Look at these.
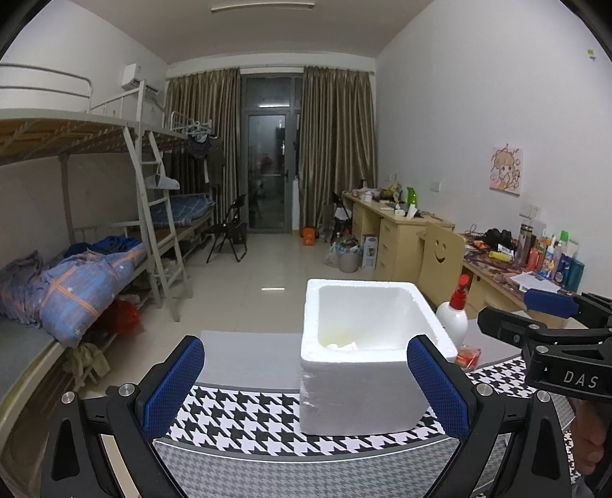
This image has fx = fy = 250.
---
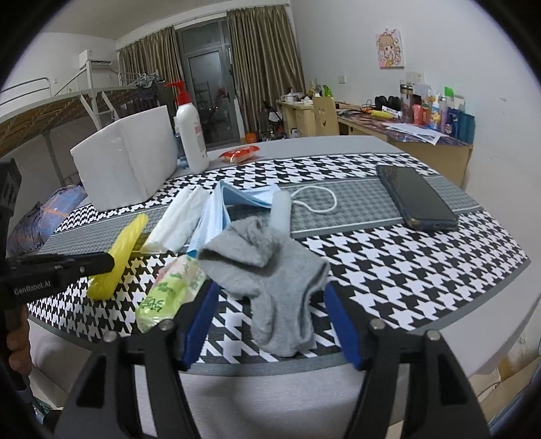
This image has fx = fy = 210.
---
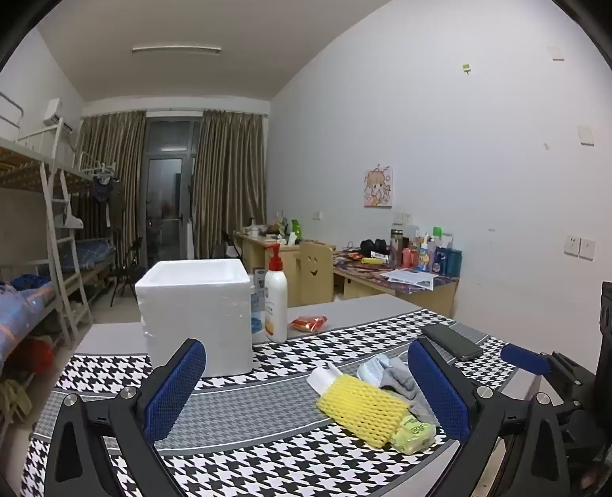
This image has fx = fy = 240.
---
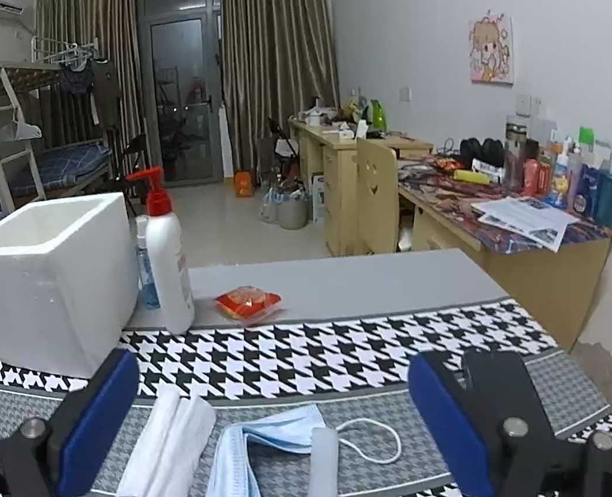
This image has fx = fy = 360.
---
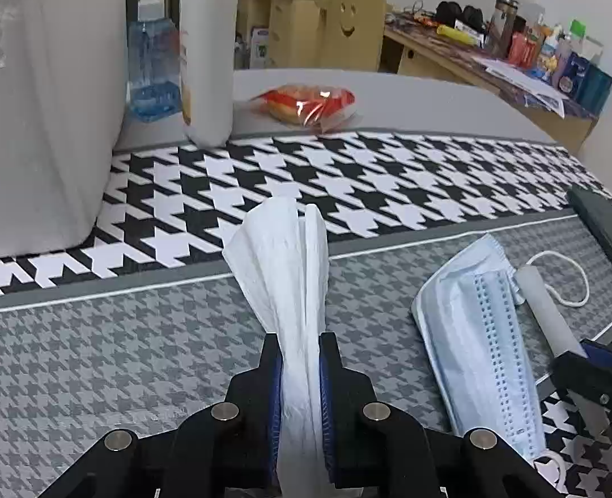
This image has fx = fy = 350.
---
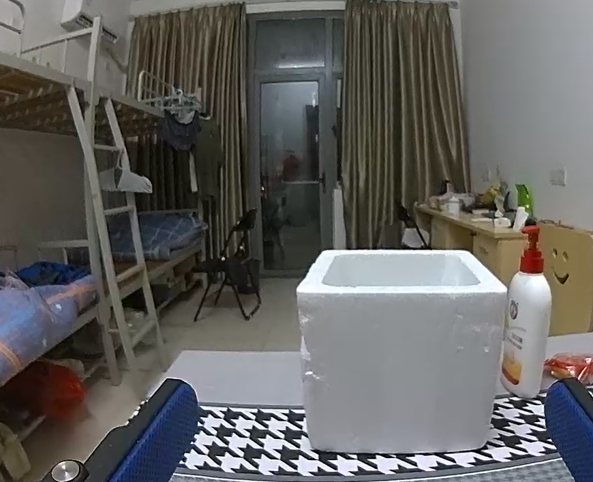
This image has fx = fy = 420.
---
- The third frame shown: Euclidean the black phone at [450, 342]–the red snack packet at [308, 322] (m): 0.33
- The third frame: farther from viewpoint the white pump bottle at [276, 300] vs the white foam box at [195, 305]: white pump bottle
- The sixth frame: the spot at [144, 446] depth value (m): 0.08
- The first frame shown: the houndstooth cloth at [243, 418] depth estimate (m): 0.29
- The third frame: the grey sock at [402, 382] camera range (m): 0.31
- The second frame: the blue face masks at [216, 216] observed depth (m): 0.20
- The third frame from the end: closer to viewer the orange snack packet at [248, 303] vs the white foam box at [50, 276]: white foam box
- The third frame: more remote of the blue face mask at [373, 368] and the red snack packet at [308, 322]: red snack packet
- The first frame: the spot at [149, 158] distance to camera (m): 2.81
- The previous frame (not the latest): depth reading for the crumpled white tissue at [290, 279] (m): 0.12
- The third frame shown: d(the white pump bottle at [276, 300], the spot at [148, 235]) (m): 3.81
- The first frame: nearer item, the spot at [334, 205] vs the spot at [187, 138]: spot at [187, 138]
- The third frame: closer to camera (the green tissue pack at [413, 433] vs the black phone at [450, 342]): green tissue pack
